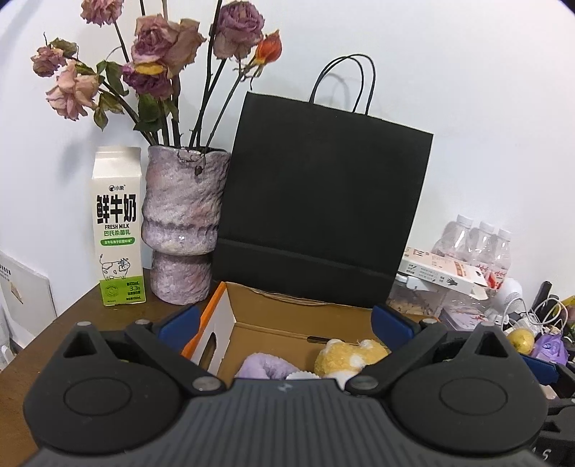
**Depth to the point at (381, 213), please. (Unit: centimeters)**
32.8

**Could you estimate how far the point at (432, 244) is from the camera? (Unit: centimeters)**
45.9

**Range to the point at (180, 426)? (Unit: centimeters)**
4.2

**What's the camera depth reading for the point at (371, 273)? (Unit: centimeters)**
35.2

**Range to the point at (414, 365)? (Unit: centimeters)**
6.7

**Guess how far the point at (287, 14) is from the lens. (Unit: centimeters)**
34.4

